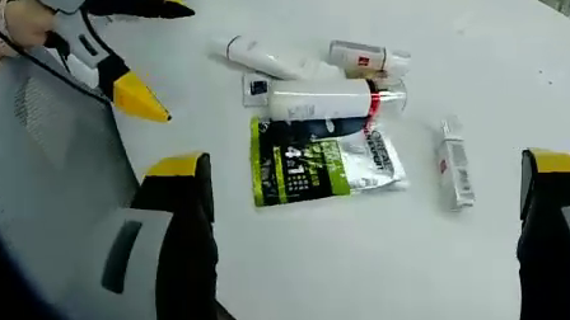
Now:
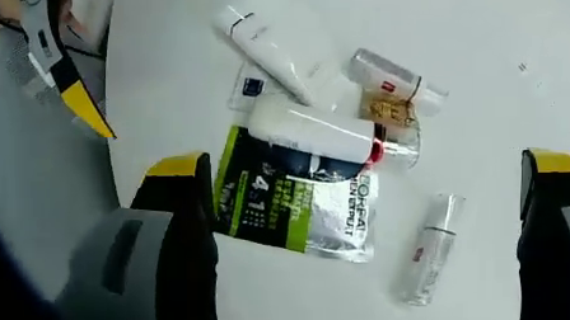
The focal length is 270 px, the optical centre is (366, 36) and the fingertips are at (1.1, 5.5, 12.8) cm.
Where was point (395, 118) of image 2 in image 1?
[378, 77]
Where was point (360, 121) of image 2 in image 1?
[354, 81]
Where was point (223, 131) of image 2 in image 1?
[245, 125]
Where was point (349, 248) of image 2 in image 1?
[385, 180]
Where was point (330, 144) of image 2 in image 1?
[338, 107]
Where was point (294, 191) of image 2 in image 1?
[323, 148]
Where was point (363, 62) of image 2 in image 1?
[339, 48]
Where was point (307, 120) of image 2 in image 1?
[314, 95]
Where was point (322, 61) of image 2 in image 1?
[306, 58]
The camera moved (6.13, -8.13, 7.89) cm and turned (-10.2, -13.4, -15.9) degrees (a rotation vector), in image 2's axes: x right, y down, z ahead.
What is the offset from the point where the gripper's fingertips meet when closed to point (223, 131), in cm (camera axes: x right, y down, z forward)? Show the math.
Same point in image 1: (245, 125)
Lens distortion: too large to triangulate
Estimated depth ≈ 24.0 cm
Right of the camera ≈ -14.9 cm
Down from the camera ≈ 10.0 cm
From the fingertips = (right, down, depth) - fingertips = (-14.9, 10.0, 24.0) - (1.1, 5.5, 12.8) = (-16.0, 4.5, 11.2) cm
Would closing now pinch that exact spot? no
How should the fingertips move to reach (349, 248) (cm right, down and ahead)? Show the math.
Same point in image 1: (385, 180)
Lens distortion: too large to triangulate
Estimated depth ≈ 18.9 cm
Right of the camera ≈ -1.5 cm
Down from the camera ≈ 19.4 cm
From the fingertips = (right, down, depth) - fingertips = (-1.5, 19.4, 18.9) - (1.1, 5.5, 12.8) = (-2.6, 13.9, 6.1) cm
Would closing now pinch that exact spot? no
